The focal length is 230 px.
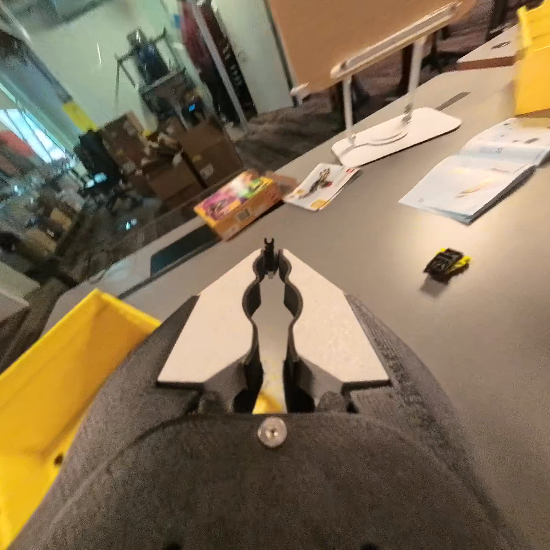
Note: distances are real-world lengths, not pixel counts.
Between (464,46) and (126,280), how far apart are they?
11.977 feet

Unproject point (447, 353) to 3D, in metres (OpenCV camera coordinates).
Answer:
(0.160, 0.073, 0.213)

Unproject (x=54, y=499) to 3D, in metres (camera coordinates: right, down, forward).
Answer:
(-0.042, 0.043, 0.044)

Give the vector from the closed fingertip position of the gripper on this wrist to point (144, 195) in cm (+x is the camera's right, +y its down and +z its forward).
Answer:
(-205.8, -123.1, 347.9)

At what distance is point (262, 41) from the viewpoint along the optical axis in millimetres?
3368

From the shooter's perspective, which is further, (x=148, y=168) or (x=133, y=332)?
(x=148, y=168)

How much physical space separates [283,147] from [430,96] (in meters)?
2.382

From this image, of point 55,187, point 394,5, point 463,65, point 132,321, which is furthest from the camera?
point 55,187

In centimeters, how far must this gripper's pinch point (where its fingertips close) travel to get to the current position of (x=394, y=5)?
52.3

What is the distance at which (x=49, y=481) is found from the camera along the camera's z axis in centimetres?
26.5

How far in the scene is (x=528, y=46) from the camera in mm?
337

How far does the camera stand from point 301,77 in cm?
41.0

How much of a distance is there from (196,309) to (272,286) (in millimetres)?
264

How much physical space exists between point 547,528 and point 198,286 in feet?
1.420

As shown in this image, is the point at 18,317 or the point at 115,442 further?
the point at 18,317

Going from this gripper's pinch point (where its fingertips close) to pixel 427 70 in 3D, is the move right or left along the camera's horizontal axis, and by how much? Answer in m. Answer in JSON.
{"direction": "right", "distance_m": 1.528}

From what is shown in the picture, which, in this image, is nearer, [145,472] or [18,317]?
[145,472]

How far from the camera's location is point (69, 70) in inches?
170.25

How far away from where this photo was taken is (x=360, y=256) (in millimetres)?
327

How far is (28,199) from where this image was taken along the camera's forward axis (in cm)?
346.4

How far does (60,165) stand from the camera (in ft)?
13.421

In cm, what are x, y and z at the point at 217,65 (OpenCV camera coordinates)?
(-77.8, -283.0, 311.2)

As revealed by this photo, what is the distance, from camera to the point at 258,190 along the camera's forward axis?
1.545 feet

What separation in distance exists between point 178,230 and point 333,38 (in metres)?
0.501

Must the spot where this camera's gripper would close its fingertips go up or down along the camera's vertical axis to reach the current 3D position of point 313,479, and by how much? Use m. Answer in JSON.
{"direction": "down", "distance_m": 0.054}

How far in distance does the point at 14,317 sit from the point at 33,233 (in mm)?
1027

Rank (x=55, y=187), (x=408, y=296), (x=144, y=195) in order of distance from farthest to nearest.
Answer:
(x=55, y=187)
(x=144, y=195)
(x=408, y=296)
